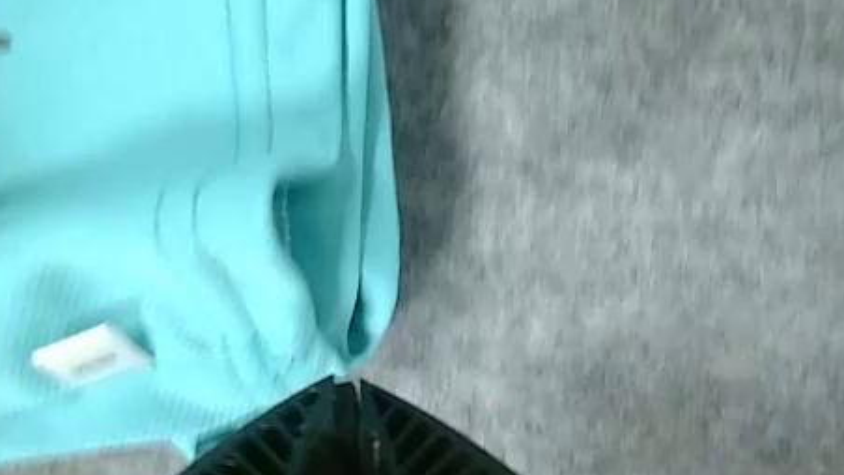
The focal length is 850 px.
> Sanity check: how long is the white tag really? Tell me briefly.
around 0.8 inches
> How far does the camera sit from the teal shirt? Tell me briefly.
It's roughly 6.4 inches from the lens.
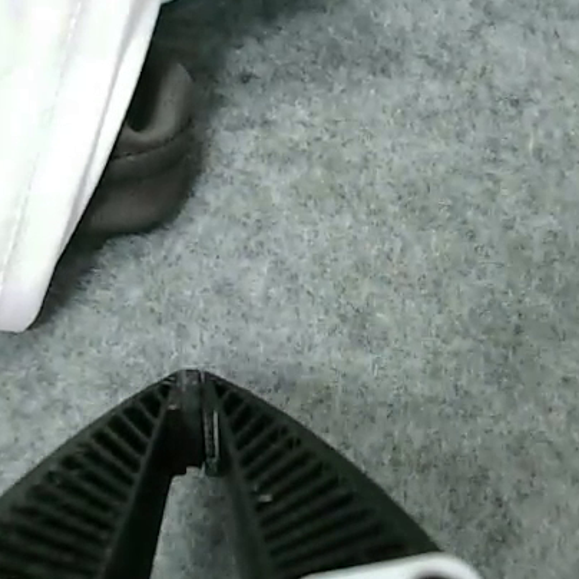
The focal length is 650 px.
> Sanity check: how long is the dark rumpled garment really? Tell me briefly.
around 1.6 inches
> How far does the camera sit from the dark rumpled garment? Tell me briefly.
It's roughly 5.8 inches from the lens.
